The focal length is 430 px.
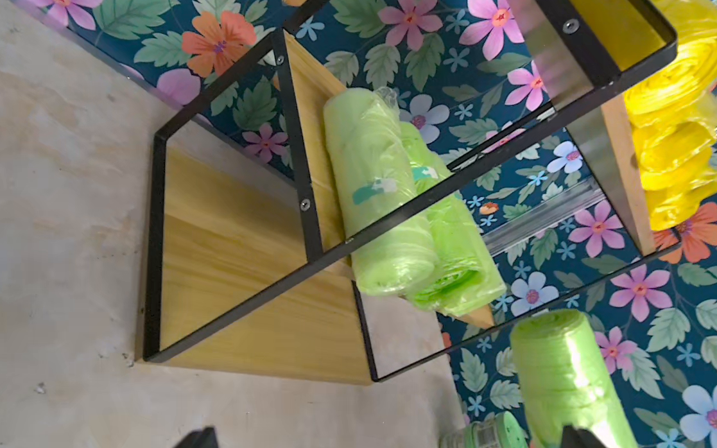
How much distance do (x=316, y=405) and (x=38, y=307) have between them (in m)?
0.26

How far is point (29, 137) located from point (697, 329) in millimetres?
848

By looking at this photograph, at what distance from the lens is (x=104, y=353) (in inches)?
12.39

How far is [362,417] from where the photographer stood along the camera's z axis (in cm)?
50.6

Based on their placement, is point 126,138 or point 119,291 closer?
point 119,291

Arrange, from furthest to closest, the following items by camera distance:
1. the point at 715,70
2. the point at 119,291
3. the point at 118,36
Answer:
the point at 118,36
the point at 119,291
the point at 715,70

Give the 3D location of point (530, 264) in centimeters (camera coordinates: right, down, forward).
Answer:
(33.7, 7.4, 81.6)

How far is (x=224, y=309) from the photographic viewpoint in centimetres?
39.7

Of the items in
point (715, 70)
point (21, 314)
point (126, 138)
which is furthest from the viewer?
point (126, 138)

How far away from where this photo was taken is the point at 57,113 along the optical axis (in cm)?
36.8

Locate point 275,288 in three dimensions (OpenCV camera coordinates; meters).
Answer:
(-0.049, 0.037, 0.272)

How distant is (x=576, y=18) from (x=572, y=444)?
0.599ft

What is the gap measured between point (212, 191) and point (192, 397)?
188 mm

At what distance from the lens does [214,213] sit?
1.448 feet

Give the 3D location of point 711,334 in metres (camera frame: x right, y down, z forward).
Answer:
(0.539, 0.157, 0.614)

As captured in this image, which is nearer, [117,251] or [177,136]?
[117,251]

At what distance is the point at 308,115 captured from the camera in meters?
0.32

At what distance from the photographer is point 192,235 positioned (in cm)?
40.3

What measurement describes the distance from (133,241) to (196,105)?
125 mm

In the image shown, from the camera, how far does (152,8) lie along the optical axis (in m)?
0.44

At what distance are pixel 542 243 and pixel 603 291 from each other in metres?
0.14

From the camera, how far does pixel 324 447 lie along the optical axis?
0.44 metres
